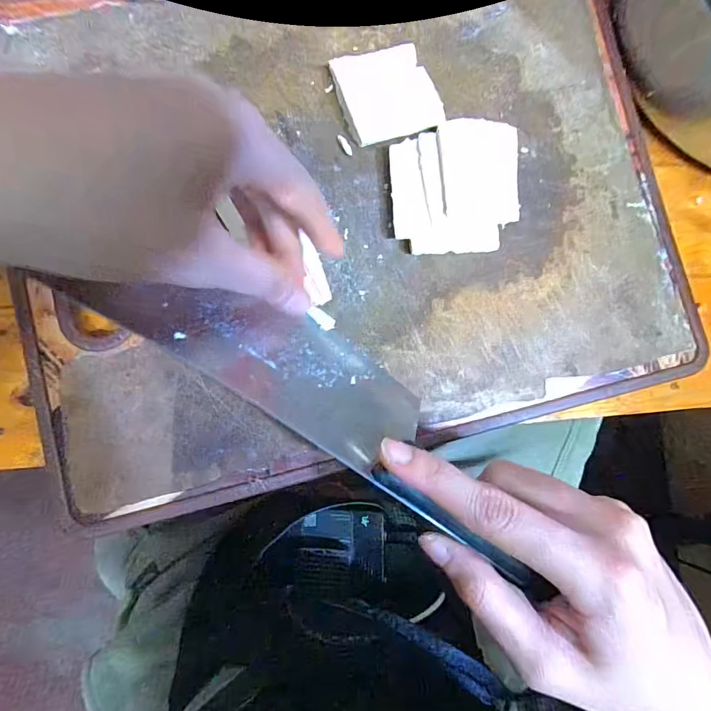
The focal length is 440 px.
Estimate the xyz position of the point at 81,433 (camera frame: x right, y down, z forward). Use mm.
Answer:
(-141, 40, 225)

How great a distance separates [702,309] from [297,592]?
341 millimetres

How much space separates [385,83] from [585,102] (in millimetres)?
127

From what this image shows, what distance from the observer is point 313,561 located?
1.075ft

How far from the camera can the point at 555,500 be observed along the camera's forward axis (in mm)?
164

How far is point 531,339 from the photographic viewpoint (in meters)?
0.254

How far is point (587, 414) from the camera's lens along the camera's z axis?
10.74 inches

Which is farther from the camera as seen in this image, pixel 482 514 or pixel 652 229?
pixel 652 229

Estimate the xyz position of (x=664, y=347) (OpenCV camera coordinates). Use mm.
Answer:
(184, -5, 259)

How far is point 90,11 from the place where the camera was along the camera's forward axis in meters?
0.245

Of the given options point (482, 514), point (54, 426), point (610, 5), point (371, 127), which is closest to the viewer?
point (482, 514)

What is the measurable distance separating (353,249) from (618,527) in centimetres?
17.9

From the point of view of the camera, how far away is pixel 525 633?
15.3 centimetres

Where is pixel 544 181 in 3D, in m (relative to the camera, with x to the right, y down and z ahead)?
(0.114, -0.105, 0.262)

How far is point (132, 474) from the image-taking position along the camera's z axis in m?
0.224

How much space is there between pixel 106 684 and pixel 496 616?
347 mm

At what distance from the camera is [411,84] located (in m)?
0.252

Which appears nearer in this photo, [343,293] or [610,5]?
[343,293]

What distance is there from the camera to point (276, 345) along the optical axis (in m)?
0.178

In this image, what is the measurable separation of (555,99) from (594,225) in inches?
3.22

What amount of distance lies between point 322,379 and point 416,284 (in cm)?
9.7

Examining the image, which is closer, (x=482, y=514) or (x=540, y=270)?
(x=482, y=514)

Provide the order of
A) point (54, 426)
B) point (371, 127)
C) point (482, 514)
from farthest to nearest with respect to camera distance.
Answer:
point (371, 127)
point (54, 426)
point (482, 514)
